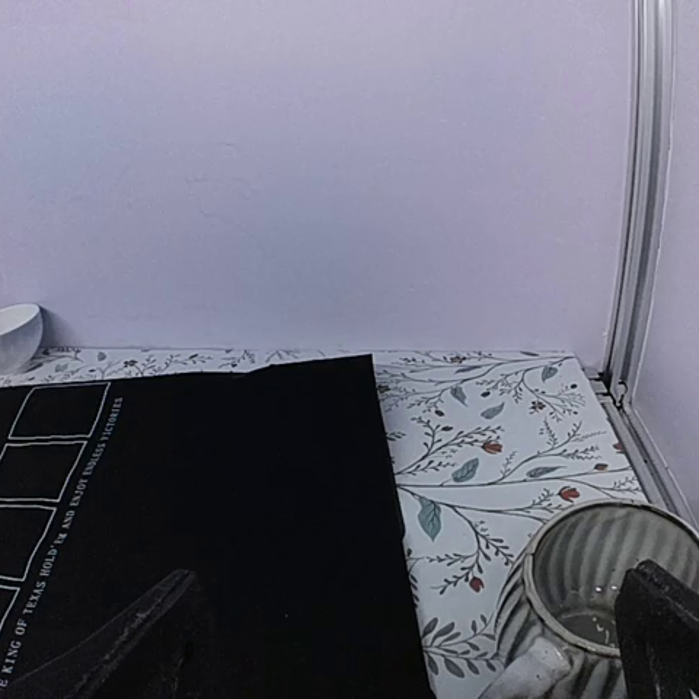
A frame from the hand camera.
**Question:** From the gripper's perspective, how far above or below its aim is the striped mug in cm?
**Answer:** down 7.4 centimetres

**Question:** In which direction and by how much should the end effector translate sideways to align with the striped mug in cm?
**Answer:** right 5.3 centimetres

